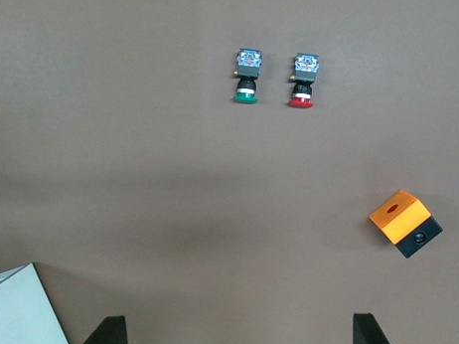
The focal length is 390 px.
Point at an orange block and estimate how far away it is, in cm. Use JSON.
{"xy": [403, 212], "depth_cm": 57.7}
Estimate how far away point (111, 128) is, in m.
0.627
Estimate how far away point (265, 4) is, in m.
0.590
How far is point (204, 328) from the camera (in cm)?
69.7
